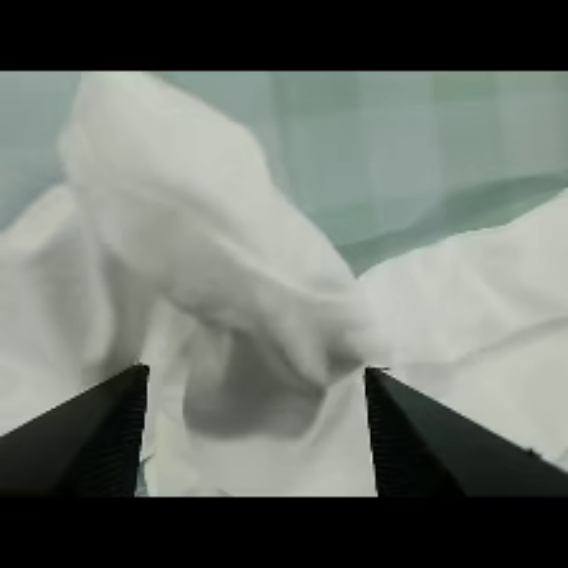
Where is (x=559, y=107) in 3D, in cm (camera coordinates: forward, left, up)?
(29.6, -14.3, 9.0)

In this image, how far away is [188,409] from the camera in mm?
239

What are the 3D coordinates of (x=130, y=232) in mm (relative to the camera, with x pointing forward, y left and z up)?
(223, 49, 23)

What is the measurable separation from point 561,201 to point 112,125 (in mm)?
218

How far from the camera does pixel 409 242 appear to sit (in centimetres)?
26.6

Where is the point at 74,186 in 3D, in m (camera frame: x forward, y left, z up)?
(0.211, 0.066, 0.037)

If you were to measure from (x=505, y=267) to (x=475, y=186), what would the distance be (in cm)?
4.2

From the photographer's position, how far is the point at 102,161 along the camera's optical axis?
0.21 metres

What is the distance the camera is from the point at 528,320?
0.973 ft

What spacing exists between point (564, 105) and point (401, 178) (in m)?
0.10

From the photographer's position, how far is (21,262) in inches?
8.06

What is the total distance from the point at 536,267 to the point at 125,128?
203 millimetres

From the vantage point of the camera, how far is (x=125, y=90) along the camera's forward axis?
0.711 feet

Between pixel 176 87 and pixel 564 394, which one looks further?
pixel 564 394

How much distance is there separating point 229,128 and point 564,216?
0.582 ft

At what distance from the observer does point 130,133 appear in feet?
0.71

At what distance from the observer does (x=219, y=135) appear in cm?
23.1

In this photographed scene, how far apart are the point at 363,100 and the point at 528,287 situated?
124 mm

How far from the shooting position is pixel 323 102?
24.5 centimetres
